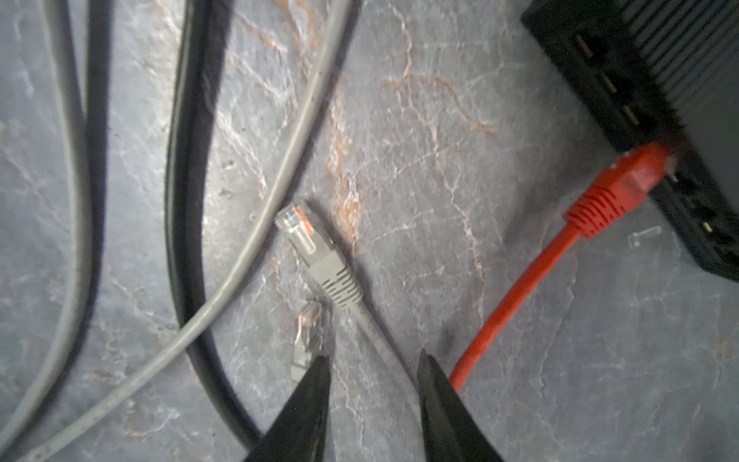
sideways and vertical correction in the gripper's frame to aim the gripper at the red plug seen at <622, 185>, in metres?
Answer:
right 0.086 m; up 0.058 m
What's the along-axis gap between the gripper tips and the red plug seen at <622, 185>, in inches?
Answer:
0.8 in
